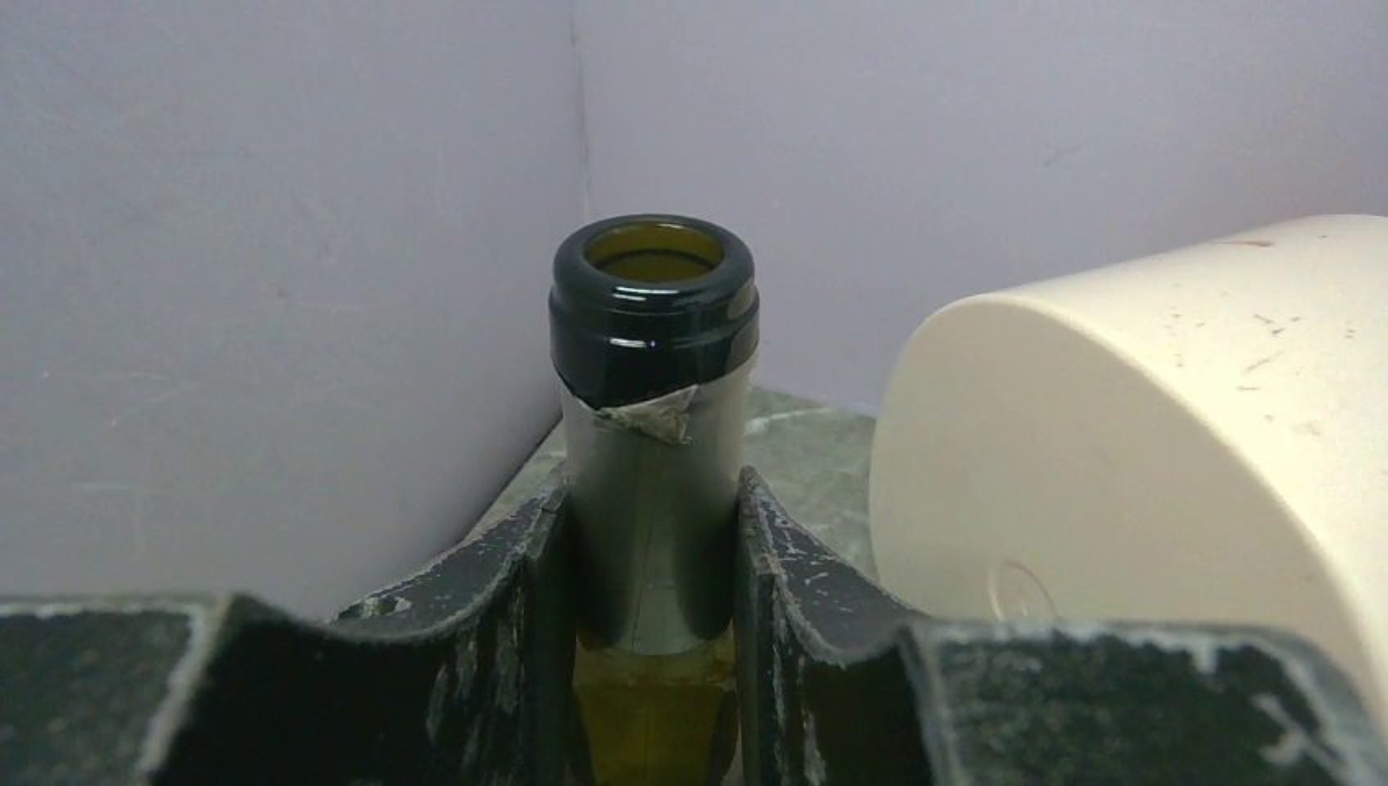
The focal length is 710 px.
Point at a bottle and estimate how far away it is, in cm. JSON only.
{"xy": [652, 295], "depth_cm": 8.7}
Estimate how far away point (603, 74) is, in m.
0.484
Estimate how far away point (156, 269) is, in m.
0.258
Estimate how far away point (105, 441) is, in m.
0.255
